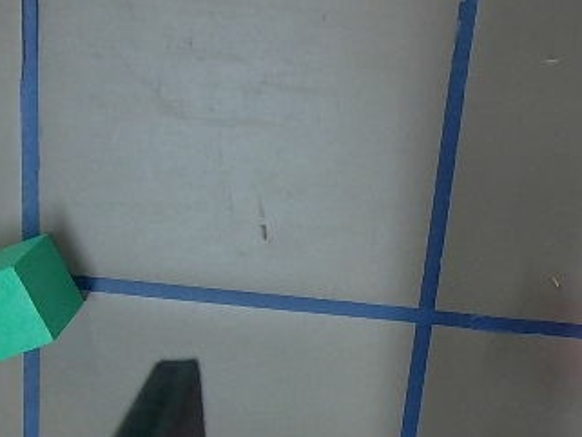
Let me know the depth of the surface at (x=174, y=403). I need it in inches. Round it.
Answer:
5 inches
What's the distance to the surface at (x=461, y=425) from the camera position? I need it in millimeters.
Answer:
538 millimeters
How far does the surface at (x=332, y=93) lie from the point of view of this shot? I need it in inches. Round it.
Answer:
19 inches
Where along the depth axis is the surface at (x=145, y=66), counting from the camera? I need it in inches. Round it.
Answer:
19 inches
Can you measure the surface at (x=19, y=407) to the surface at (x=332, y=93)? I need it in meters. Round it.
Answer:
0.28 meters
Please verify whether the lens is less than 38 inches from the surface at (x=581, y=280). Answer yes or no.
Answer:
yes
